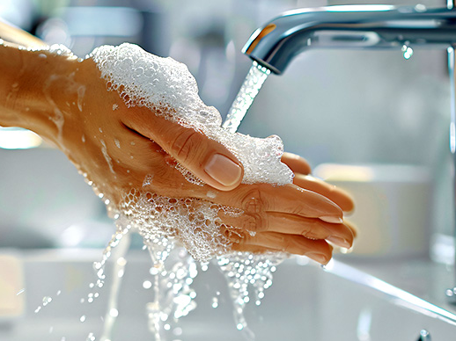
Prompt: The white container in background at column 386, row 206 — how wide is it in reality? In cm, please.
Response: About 8.8 centimetres.

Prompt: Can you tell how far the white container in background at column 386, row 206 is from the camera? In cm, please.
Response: About 65.6 centimetres.

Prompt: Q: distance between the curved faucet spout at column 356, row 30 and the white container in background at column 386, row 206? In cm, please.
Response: About 23.4 centimetres.

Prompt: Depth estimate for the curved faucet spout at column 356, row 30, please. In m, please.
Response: About 0.451 metres.

